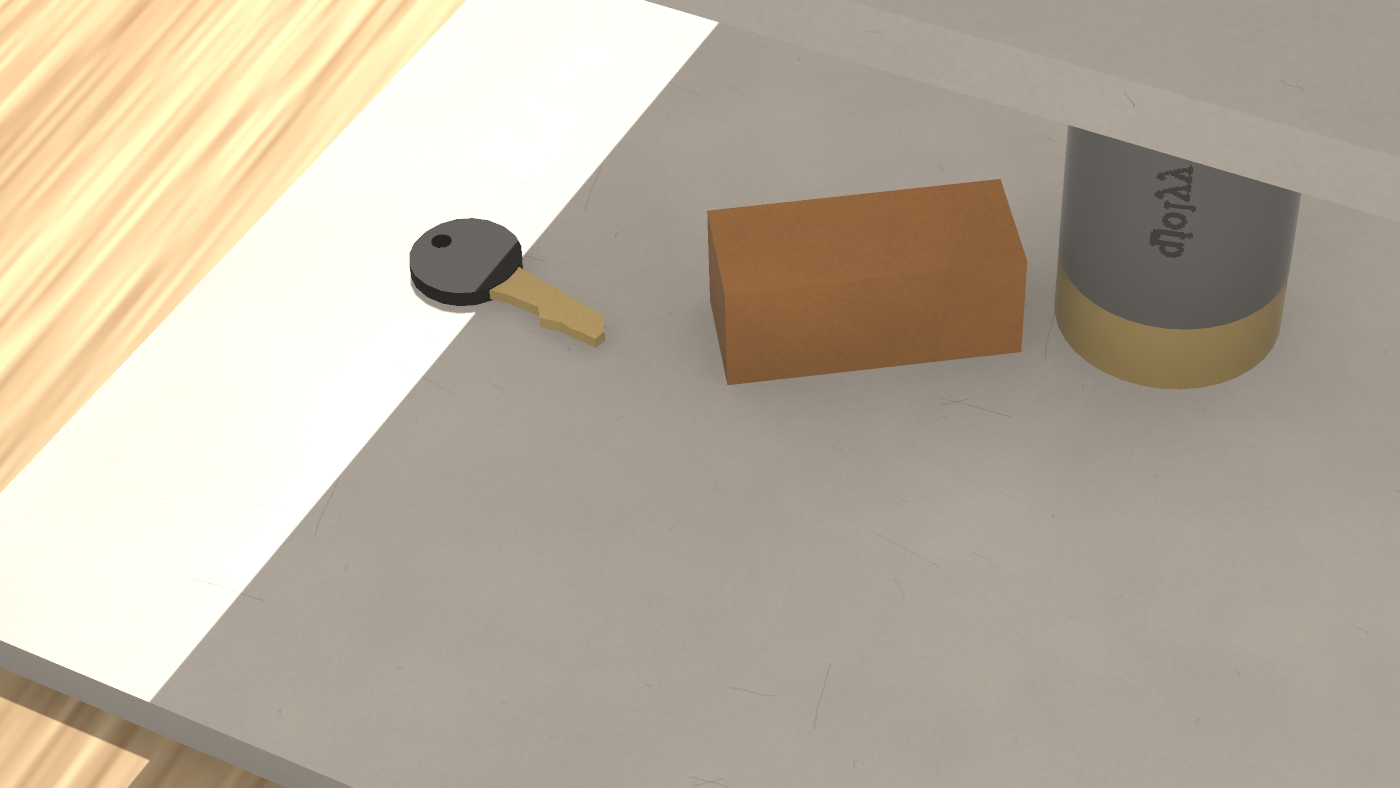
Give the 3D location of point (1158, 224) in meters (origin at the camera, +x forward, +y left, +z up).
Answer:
(0.505, -0.080, 0.029)

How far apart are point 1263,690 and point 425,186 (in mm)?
199

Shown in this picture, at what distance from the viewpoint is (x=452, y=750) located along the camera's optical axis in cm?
47.5

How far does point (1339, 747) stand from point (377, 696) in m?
0.158

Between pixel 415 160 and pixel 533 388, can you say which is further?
pixel 415 160

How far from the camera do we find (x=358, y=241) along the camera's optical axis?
56.7cm

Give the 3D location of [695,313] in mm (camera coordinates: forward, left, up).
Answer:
(549, 1, 15)

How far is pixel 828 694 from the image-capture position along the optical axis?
0.482 meters

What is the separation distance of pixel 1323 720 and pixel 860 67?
0.618 ft

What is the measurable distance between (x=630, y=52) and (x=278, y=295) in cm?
9.9

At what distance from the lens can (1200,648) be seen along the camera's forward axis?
487 millimetres

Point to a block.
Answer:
(866, 281)

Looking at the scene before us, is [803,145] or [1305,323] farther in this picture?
[803,145]

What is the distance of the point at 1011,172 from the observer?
0.576 metres

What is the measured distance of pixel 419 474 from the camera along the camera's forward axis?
0.521 meters

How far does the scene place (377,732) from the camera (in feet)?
1.570

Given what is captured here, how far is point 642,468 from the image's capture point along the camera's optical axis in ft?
1.707

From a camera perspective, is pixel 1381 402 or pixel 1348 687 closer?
pixel 1348 687
